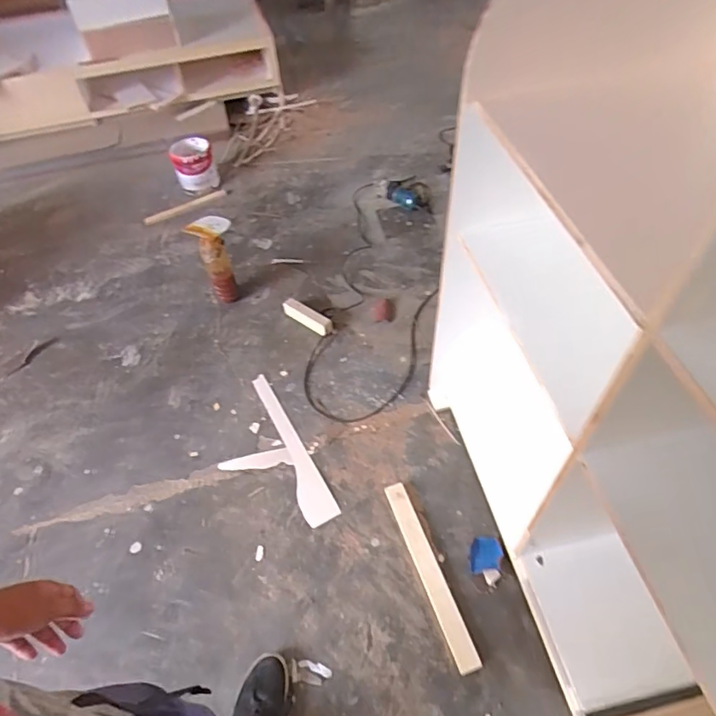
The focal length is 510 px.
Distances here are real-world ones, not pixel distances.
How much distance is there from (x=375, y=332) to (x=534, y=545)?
35.60 inches

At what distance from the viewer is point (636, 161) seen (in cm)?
120.3

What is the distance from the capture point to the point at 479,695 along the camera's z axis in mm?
1126

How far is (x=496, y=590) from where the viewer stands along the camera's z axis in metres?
1.257

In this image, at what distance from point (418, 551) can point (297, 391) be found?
2.069 feet

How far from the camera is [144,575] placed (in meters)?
1.324

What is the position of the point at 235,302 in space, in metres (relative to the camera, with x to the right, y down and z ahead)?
(-0.469, -0.214, 1.953)

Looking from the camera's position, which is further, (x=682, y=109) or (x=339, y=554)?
(x=339, y=554)

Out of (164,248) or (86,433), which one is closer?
(86,433)

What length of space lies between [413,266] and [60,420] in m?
1.392

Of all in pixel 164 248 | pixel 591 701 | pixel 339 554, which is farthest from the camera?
pixel 164 248

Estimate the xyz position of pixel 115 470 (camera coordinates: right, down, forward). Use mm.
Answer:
(-721, 336, 1514)

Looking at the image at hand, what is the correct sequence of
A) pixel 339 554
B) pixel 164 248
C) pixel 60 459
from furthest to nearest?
1. pixel 164 248
2. pixel 60 459
3. pixel 339 554

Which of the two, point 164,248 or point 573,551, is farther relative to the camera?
point 164,248

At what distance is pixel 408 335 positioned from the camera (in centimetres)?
183.1

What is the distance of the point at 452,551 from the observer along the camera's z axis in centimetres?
133.1

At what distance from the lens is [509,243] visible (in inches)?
50.74

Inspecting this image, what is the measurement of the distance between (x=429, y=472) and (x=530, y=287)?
0.592 meters

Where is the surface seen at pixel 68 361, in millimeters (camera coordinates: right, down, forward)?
(-1014, 13, 1784)

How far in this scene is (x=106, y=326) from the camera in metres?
1.875

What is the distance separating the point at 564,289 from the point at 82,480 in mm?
1483

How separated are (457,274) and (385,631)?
906 millimetres

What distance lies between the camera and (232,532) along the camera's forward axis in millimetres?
1392
